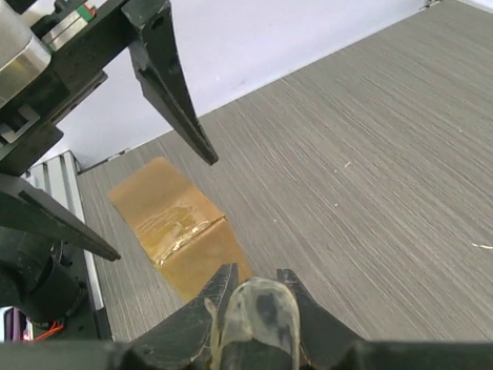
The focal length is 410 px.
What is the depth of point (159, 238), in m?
0.252
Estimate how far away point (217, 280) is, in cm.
12.8
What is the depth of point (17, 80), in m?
0.131
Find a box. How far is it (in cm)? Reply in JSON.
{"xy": [185, 235], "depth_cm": 24.8}
